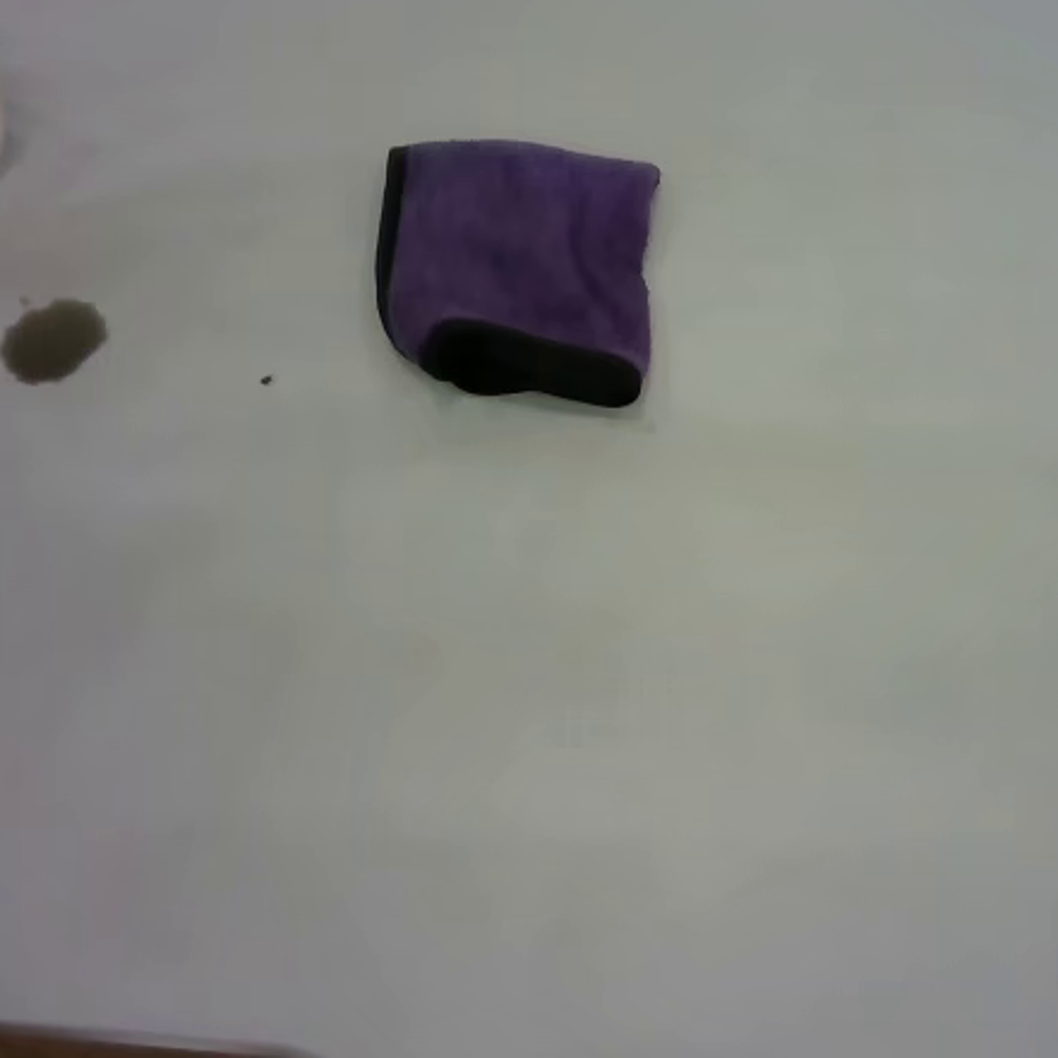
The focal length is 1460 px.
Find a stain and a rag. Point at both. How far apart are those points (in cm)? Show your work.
Stain: pixel (53, 341), depth ~ 57.6 cm
Rag: pixel (521, 265), depth ~ 58.7 cm
Difference in the image plane ~ 18.4 cm
Depth difference = 58.7 - 57.6 = 1.1 cm
Total distance = sqrt(difference in the image plane**2 + depth difference**2) = sqrt(18.4**2 + 1.1**2) = 18.4 cm
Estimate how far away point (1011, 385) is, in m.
0.564
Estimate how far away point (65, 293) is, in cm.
58.7
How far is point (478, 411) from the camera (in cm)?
55.9
